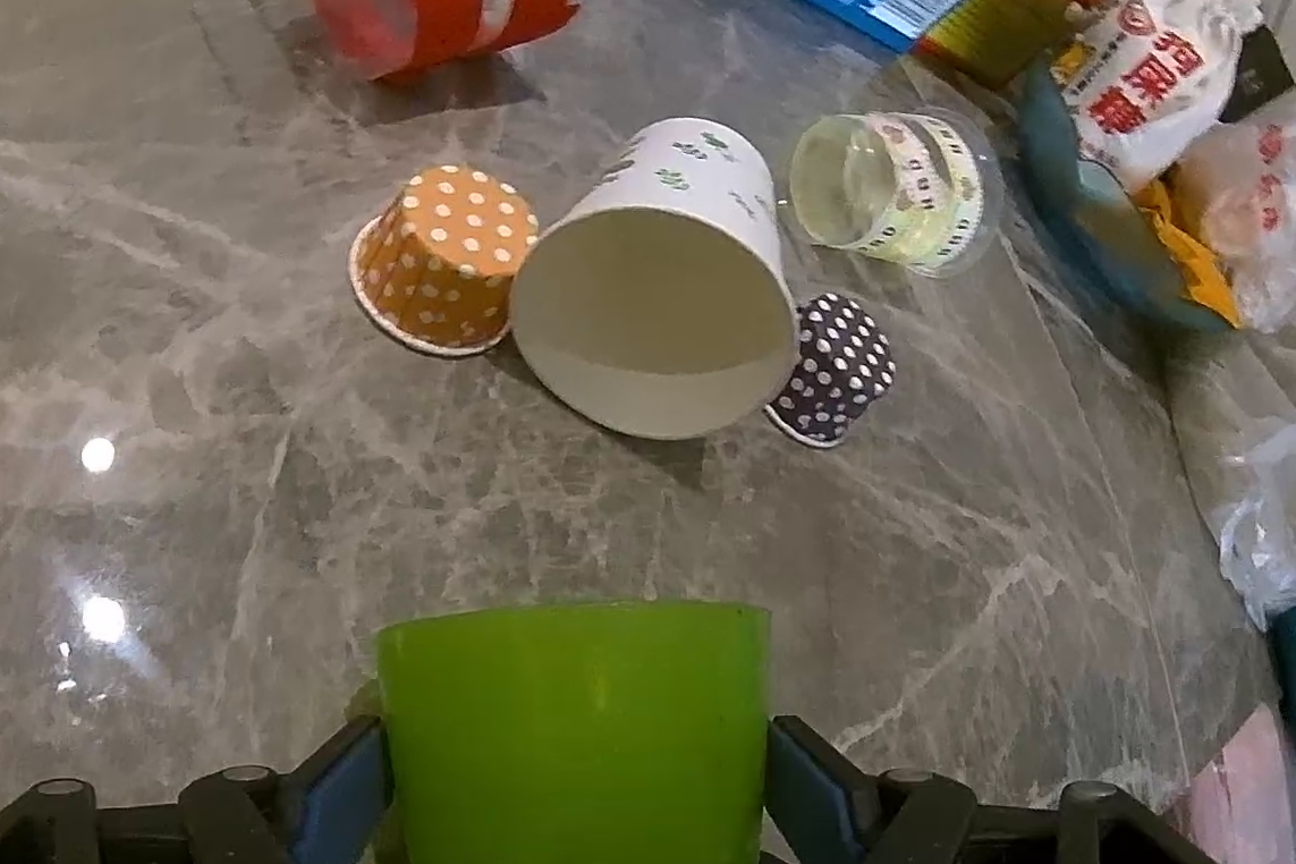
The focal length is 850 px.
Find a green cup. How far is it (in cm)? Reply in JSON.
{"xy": [576, 780], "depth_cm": 11.8}
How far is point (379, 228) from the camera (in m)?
0.199
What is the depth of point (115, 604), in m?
0.152
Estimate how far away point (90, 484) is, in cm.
15.7
